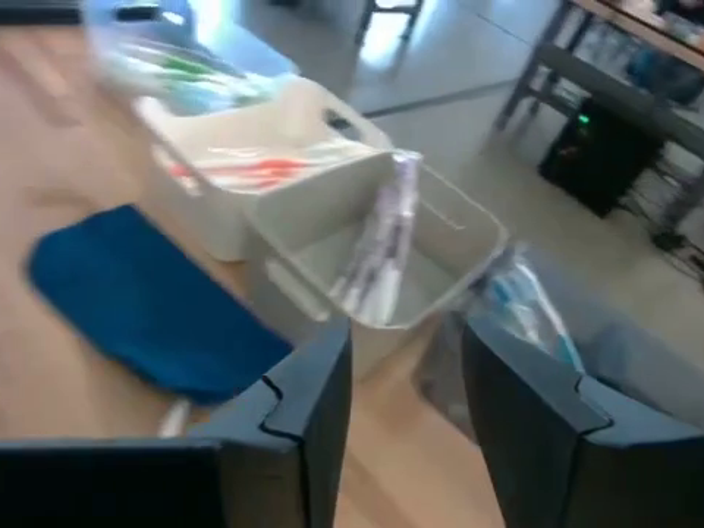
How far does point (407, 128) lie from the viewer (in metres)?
2.58

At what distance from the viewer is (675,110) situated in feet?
7.73

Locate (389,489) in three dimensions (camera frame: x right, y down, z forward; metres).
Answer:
(0.024, 0.144, 0.305)

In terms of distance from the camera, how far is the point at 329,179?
395 mm

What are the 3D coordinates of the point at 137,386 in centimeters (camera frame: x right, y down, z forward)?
(-13.4, 7.7, 30.4)

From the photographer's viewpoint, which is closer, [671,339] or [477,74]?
[671,339]

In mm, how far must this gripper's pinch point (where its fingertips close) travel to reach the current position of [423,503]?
240

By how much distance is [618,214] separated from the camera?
103.64 inches

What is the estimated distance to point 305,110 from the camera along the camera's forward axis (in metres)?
0.51

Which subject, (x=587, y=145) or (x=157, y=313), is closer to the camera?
(x=157, y=313)

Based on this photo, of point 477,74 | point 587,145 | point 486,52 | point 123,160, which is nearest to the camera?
point 123,160

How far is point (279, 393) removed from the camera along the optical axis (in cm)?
7.0

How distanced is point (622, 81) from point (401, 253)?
2.60m

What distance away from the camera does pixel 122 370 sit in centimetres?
30.9

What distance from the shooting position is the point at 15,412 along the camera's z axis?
0.27 m

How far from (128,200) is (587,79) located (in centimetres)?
265.3

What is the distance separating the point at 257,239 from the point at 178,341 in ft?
0.29

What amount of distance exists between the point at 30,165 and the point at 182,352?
0.23 m

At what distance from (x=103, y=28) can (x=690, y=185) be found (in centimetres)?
286.9

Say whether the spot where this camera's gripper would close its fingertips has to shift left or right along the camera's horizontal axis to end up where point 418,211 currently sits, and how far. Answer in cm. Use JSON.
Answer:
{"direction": "right", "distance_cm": 4.9}

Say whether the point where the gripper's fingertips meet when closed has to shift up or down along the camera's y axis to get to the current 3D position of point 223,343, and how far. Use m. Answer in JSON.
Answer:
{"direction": "down", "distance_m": 0.038}

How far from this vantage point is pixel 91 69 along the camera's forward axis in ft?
1.76

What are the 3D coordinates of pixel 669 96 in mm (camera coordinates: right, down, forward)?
(1707, -903, 2464)

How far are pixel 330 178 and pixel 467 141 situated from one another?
2472 millimetres

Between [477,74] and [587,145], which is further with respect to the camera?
[477,74]

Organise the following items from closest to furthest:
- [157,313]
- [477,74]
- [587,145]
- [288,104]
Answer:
[157,313] → [288,104] → [587,145] → [477,74]

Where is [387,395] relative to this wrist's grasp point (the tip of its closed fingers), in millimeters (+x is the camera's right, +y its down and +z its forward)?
(12, 80, 245)
